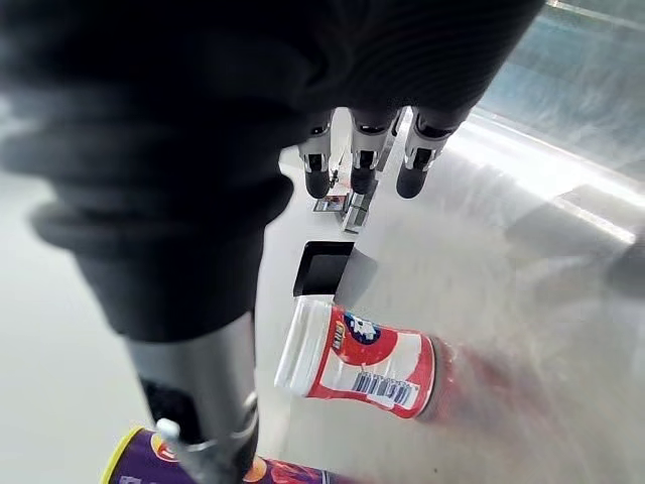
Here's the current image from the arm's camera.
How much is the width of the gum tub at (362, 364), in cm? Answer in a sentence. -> My estimate is 5.5 cm.
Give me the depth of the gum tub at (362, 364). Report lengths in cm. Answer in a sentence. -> It's 20.6 cm away.
